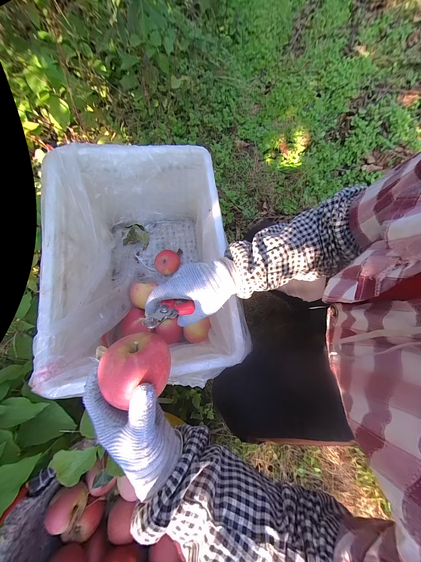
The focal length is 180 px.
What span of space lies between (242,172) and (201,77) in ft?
1.65

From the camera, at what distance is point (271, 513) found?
196 millimetres

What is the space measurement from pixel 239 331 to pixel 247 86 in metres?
1.23

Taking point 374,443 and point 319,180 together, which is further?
point 319,180

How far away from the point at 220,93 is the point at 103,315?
1.07 m

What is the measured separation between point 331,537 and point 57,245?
1.855 feet

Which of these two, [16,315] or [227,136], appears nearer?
[16,315]

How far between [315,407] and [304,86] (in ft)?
4.53

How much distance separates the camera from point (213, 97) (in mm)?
823

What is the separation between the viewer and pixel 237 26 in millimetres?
1137

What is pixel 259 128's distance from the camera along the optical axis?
87.8 centimetres

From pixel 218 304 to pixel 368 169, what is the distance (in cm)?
93.2

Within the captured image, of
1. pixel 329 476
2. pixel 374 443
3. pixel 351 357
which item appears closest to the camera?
pixel 374 443

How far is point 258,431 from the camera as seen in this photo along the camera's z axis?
1.001ft

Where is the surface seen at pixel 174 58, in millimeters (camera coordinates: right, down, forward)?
(-145, -887, 731)

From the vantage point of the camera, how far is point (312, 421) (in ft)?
1.06

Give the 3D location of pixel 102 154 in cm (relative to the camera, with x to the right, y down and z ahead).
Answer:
(-23.9, -28.1, 40.6)

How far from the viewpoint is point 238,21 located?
1.16 meters

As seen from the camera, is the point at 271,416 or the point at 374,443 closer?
the point at 374,443

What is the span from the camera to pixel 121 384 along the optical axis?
0.18 meters

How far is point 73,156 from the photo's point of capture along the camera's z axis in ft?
1.32

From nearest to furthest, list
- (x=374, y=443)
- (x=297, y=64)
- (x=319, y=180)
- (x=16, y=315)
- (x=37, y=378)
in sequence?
(x=374, y=443) → (x=37, y=378) → (x=16, y=315) → (x=319, y=180) → (x=297, y=64)

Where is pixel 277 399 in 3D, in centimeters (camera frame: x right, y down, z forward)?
(12.7, 22.6, 34.9)
